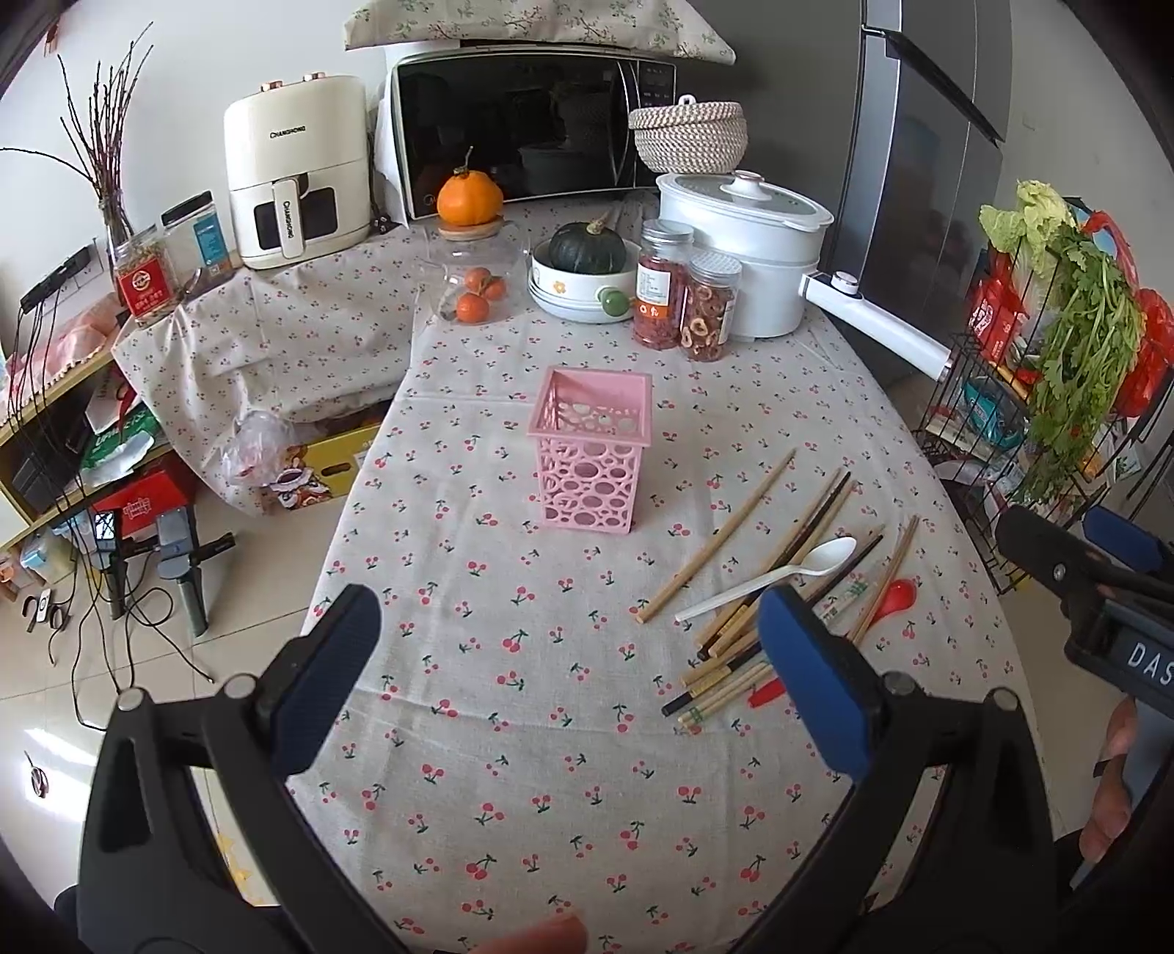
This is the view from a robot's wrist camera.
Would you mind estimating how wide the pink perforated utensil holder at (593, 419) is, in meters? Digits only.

0.065

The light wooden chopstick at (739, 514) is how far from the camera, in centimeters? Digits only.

34.7

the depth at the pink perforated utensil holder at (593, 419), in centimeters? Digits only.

34.8

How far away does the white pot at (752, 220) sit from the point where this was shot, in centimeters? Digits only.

40.7

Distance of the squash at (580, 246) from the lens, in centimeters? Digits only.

51.1

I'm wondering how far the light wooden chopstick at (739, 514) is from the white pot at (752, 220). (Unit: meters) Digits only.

0.315

